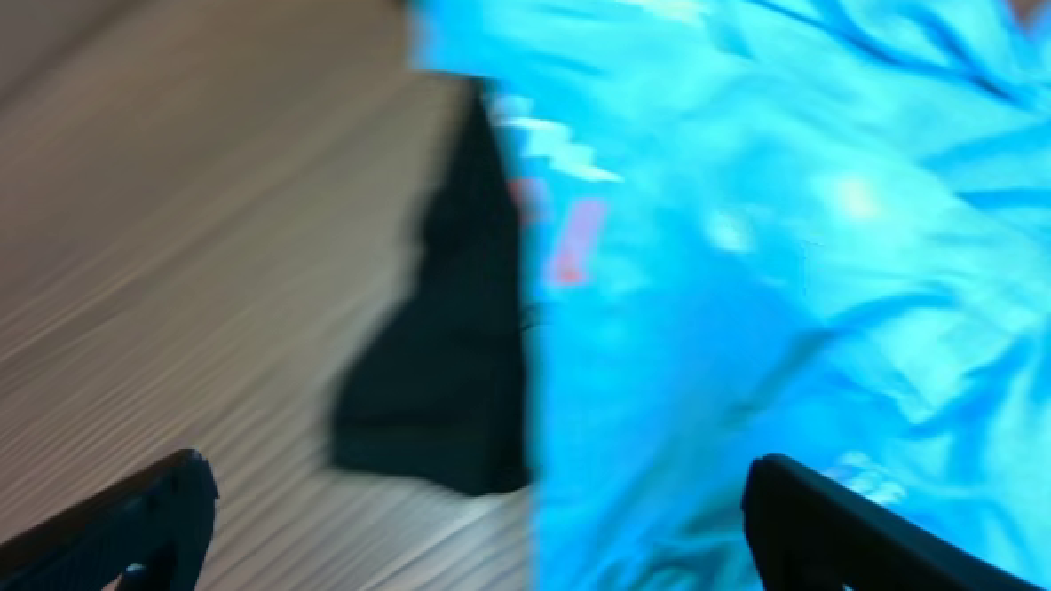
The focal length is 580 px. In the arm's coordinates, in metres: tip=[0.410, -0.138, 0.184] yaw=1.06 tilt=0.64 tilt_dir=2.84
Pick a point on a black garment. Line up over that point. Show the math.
Black garment: at (434, 384)
Where the gripper would land: (537, 421)
Gap right in the image: about -0.050 m
Gap up in the image: about 0.017 m
Image right, in the arm's axes = (cos(yaw), sin(yaw)) = (cos(1.06), sin(1.06)) = (0.489, 0.872)
Image up, in the arm's axes = (-sin(yaw), cos(yaw)) = (-0.872, 0.489)
Move = gap right * image right + gap up * image up = -0.050 * (0.489, 0.872) + 0.017 * (-0.872, 0.489) = (-0.039, -0.035) m
New position = tip + move = (0.410, -0.138) + (-0.039, -0.035) = (0.371, -0.173) m
Distance to move = sqrt((-0.039)^2 + (-0.035)^2) = 0.052 m
Already lined up (within 0.02 m)? 0.052 >= 0.02, so no
